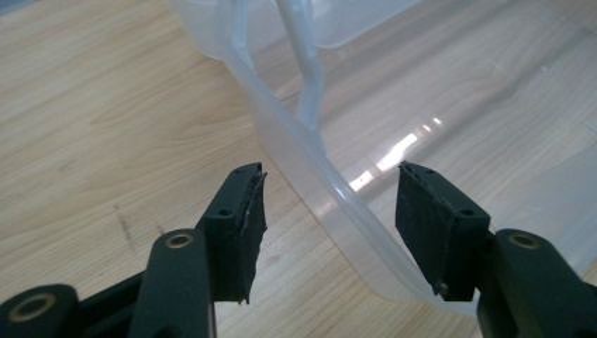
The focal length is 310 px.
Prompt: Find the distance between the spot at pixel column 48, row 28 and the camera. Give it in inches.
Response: 11.4

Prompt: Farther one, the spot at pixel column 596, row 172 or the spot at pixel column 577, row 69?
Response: spot at pixel column 577, row 69

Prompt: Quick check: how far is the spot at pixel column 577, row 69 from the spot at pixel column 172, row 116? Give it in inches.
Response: 13.4

